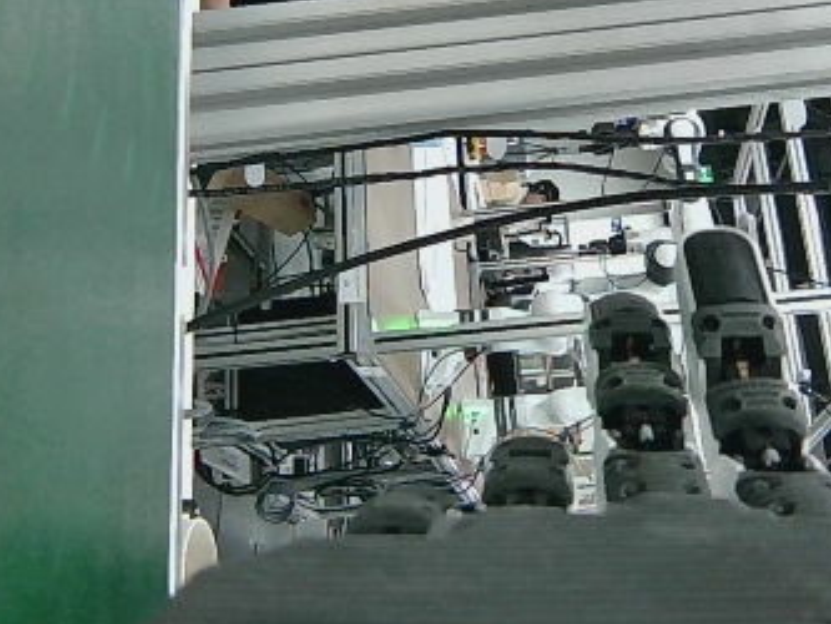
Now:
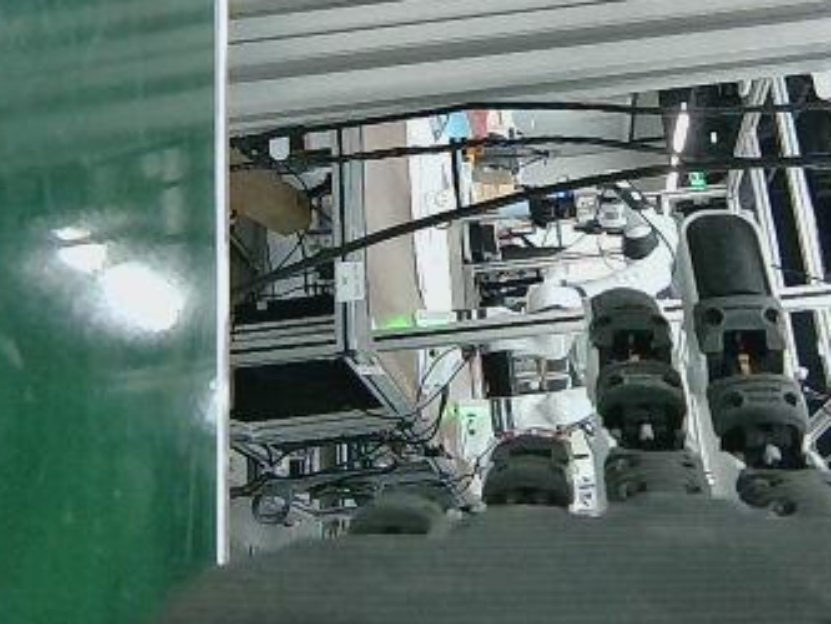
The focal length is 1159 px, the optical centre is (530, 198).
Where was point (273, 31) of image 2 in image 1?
[252, 58]
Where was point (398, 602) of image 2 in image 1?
on the gripper
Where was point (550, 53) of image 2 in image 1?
[534, 81]
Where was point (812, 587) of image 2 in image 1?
on the gripper
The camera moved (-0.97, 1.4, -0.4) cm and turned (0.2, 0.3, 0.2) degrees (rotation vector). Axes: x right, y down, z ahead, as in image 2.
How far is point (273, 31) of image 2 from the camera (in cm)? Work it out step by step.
Same point in image 1: (252, 58)
Lens distortion: small
With the camera's turn undone = (252, 58) rotated by (-0.2, -0.3, -0.2) degrees = (245, 63)
Parallax in y = 63 − 31 = 32 px
Pixels from centre = 63 − 198 = -135 px
Depth = (focal length × move down − pixels from centre × move ahead) ÷ parallax = (1159 × 1.4 − (-135) × (-0.4)) ÷ 32 = (1622.6 − 54) ÷ 32 = 1568.6 ÷ 32 = 49.0 cm
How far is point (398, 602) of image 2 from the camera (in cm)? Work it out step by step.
Same point in image 1: it moves with the camera, so can't triangulate
Estimated depth ≈ 9.3 cm
